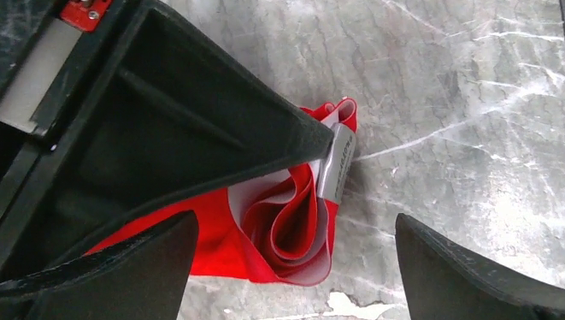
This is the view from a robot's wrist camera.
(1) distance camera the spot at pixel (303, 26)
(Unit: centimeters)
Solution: About 19.6 cm
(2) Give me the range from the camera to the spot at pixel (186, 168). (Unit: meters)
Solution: About 0.124 m
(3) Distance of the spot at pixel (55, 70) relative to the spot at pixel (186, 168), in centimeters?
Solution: About 4.5 cm
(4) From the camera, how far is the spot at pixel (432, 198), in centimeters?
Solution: About 18.2 cm
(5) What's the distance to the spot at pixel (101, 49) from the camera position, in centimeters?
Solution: About 10.1 cm
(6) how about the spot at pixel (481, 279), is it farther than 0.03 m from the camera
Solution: Yes
